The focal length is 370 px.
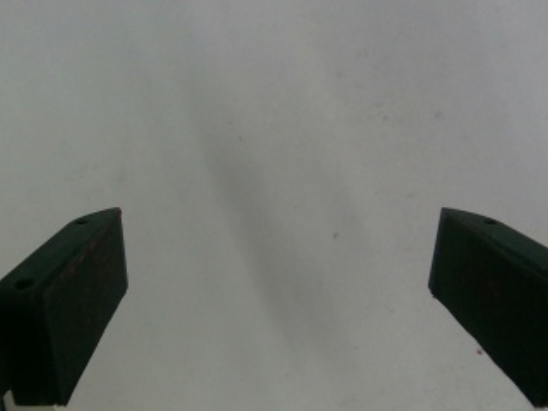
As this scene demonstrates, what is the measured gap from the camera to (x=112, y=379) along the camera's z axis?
0.585ft

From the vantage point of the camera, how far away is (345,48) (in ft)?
0.51

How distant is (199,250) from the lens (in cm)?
16.9

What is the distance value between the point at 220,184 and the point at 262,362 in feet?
0.28

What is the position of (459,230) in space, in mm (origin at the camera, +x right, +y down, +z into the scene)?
(43, 6, 91)

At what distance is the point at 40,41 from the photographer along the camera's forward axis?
159mm

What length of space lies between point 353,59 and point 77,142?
5.02 inches

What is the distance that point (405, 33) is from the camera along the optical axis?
15.5 centimetres

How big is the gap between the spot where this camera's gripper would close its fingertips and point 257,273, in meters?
0.06

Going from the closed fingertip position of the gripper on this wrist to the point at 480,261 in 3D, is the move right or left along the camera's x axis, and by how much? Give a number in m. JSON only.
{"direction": "right", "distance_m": 0.046}

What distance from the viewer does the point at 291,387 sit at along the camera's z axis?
176mm

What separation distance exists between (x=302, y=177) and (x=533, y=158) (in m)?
0.09

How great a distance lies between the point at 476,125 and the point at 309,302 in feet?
0.34

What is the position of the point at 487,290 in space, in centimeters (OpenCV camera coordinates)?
(4.5, 1.8, 8.3)

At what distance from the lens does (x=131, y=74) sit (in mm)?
160

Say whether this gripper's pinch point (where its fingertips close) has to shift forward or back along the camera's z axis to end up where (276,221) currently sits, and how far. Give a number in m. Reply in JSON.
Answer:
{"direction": "forward", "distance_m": 0.054}

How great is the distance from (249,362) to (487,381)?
106mm

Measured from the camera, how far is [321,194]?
0.16 m

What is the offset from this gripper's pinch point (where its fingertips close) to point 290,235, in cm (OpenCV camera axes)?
(0.8, 0.7, 5.4)

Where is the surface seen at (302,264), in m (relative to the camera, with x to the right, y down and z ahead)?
(0.012, 0.026, 0.168)

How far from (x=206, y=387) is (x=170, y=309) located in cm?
4.2

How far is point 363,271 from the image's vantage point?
16.8 cm
